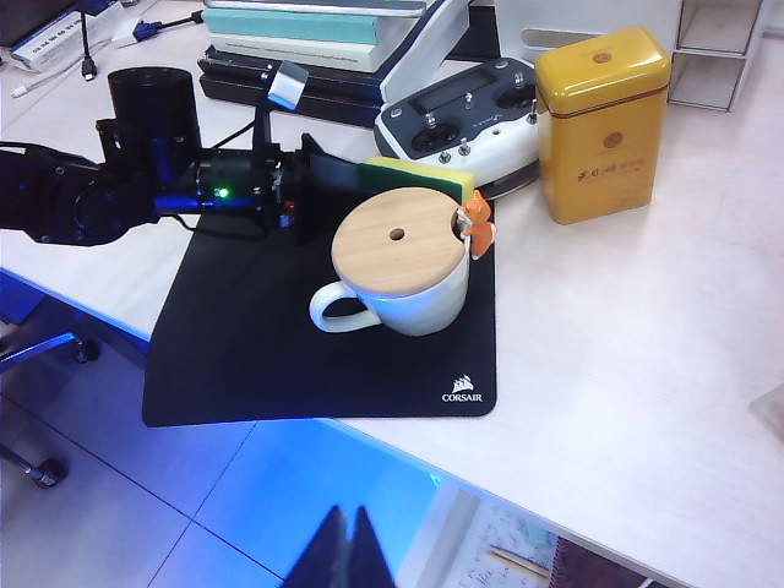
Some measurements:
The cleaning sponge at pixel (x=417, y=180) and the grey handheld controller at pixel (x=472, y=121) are 96 mm apart.
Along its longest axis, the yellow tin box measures 143 mm.
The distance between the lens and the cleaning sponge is 459 mm.
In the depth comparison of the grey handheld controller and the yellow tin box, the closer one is the yellow tin box.
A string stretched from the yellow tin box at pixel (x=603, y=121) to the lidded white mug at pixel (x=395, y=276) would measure 189 mm.
